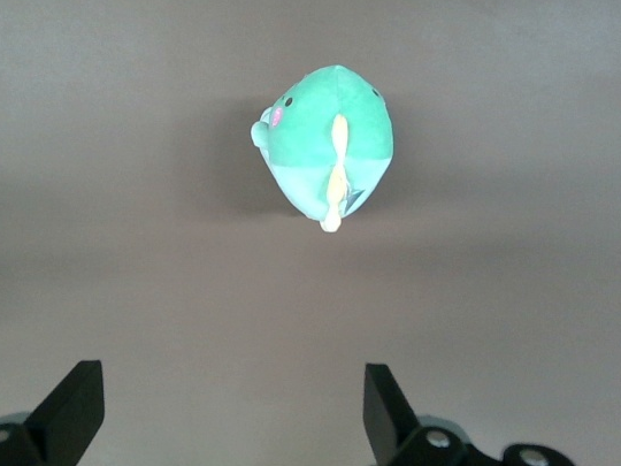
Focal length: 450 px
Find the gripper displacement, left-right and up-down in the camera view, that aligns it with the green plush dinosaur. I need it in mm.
right 56 mm and up 96 mm
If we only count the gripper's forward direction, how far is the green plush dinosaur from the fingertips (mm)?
182 mm
